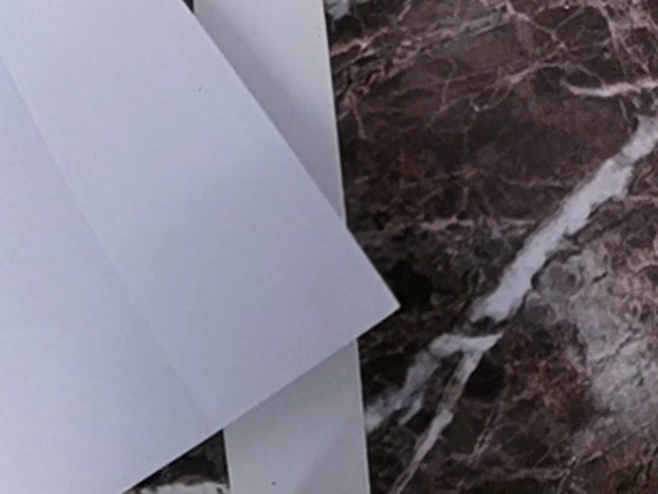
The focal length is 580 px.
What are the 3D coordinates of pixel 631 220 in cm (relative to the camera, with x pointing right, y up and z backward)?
(5.3, 0.5, -9.2)

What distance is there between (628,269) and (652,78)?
0.119ft

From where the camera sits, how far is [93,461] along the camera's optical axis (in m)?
0.097

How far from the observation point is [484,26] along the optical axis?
0.323 feet

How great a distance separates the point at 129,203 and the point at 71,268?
1.7cm

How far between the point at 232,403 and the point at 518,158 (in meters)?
0.065

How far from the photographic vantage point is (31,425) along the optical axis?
3.91 inches

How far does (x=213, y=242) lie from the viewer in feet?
0.319

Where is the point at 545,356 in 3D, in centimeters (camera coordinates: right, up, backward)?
(3.7, -1.8, -9.3)

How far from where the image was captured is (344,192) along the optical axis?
3.91 inches

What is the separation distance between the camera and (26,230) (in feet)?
0.338

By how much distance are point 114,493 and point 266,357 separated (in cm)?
4.1

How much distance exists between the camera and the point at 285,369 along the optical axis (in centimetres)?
9.4

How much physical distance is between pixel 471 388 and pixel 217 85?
0.069m

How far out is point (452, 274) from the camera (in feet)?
0.314

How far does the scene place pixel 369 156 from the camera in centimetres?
9.9

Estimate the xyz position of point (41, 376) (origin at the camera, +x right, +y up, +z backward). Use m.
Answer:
(-0.055, -0.024, -0.100)
